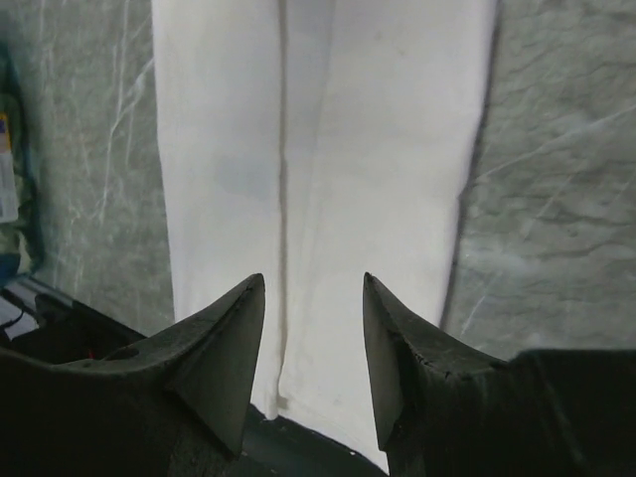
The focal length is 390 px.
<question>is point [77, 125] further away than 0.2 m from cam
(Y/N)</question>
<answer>Y</answer>
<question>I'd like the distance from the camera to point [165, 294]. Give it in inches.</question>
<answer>15.5 in</answer>
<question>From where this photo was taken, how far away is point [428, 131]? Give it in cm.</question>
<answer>22.3 cm</answer>
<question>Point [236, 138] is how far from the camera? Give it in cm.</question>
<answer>29.8 cm</answer>
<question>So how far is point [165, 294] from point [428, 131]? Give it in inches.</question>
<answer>12.0 in</answer>
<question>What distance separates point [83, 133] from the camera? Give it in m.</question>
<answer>0.408 m</answer>
